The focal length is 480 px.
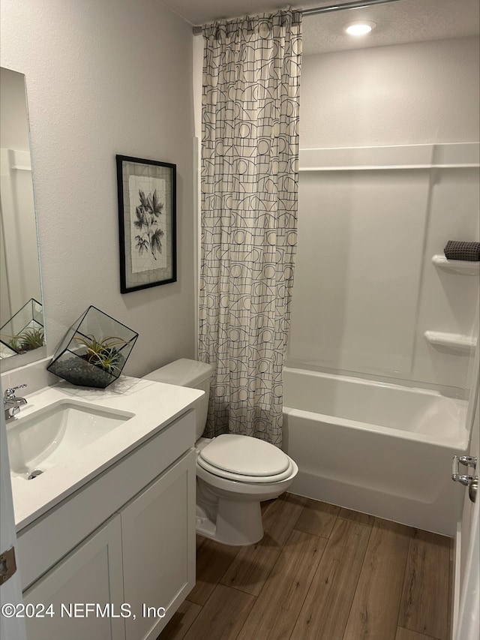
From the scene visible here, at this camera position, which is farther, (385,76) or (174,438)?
(385,76)

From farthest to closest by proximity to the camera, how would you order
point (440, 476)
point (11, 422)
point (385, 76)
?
point (385, 76) > point (440, 476) > point (11, 422)

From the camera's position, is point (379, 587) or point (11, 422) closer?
point (11, 422)

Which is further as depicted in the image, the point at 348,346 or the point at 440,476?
the point at 348,346

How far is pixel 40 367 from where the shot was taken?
1804mm

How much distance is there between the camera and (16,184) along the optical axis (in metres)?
1.61

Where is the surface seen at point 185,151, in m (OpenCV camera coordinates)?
(-0.29, -0.90, 2.57)

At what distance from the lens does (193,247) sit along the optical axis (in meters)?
2.75

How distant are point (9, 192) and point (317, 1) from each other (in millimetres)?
1622

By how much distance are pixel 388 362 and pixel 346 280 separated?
0.58m

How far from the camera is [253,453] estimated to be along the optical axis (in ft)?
7.42

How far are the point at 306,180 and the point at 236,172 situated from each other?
2.43 feet

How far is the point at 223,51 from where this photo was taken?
2.38m

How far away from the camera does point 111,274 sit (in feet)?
6.95

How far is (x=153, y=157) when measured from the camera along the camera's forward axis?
7.57 feet

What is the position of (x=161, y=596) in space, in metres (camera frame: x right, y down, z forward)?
(-0.28, 0.99, 1.72)

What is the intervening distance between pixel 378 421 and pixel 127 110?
2.26 meters

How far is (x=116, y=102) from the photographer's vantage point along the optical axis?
2.03 metres

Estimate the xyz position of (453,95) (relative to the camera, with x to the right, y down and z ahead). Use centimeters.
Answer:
(117, -123, 263)

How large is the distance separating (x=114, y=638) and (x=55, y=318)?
1.09 m

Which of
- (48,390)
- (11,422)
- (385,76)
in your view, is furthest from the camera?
(385,76)

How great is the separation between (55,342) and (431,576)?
6.20 ft

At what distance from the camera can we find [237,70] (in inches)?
93.0
